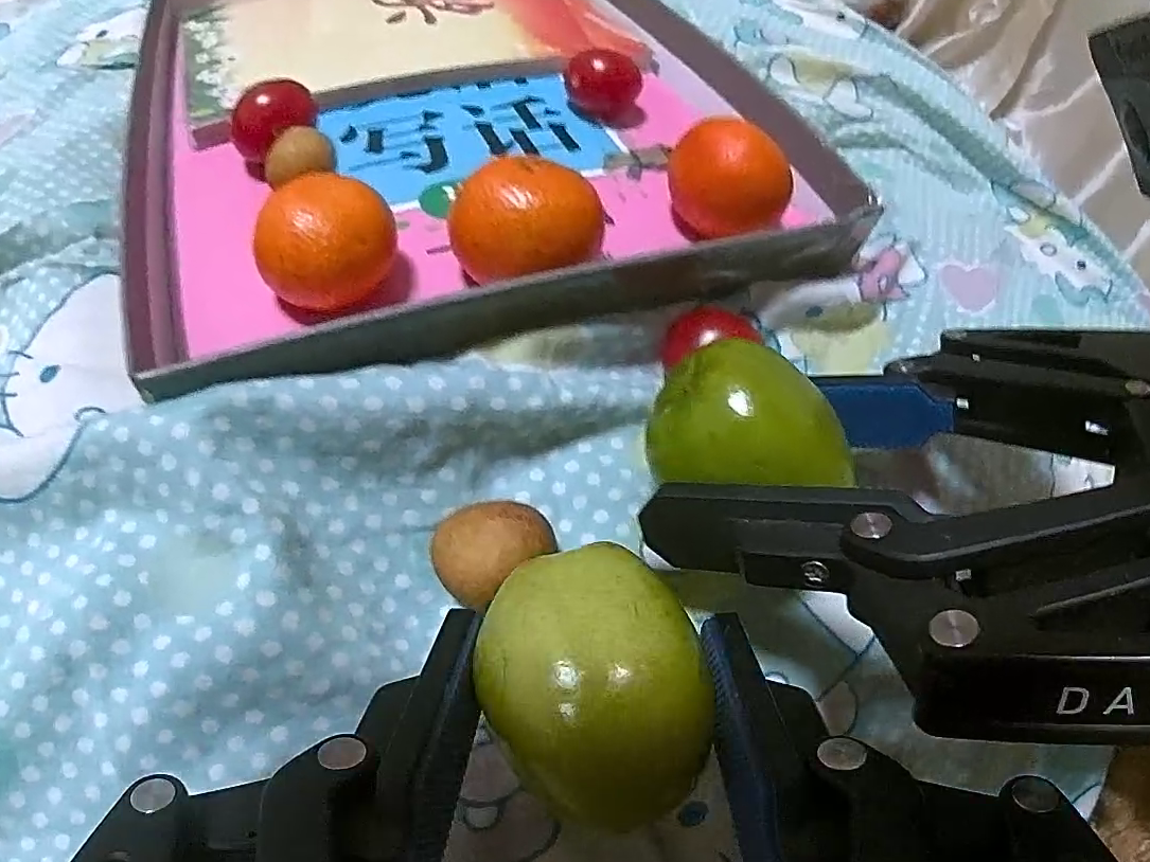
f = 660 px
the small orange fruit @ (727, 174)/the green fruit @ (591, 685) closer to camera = green fruit
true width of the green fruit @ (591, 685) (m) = 0.04
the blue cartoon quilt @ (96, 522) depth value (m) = 0.11
